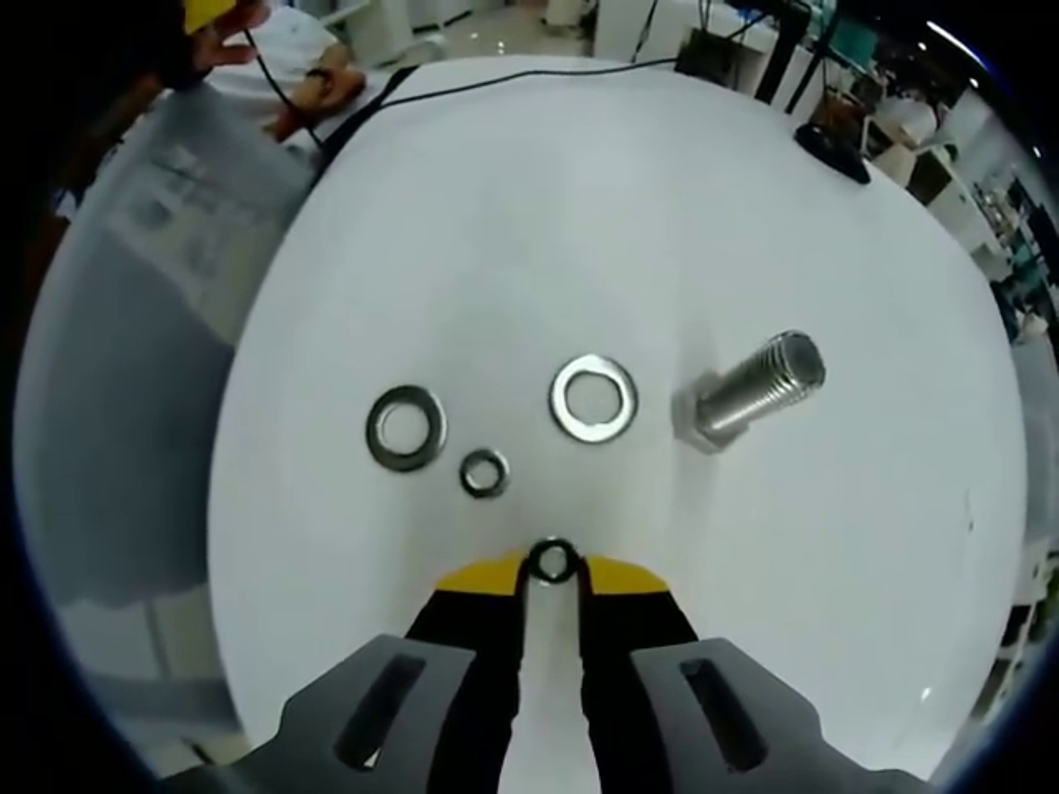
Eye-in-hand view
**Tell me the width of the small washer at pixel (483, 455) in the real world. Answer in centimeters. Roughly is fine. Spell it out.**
Two centimetres

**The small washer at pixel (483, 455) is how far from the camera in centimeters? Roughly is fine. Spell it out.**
Thirteen centimetres

